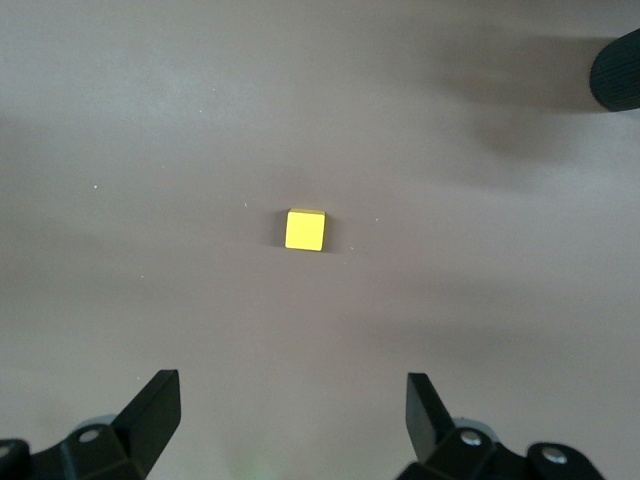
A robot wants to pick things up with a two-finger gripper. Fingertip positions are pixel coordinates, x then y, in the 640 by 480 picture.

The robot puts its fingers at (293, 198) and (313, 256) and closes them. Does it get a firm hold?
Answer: Yes

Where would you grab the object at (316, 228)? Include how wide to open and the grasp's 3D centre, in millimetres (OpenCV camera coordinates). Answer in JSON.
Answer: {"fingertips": [[282, 225], [330, 229]], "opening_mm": 69, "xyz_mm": [-23, -20, 551]}

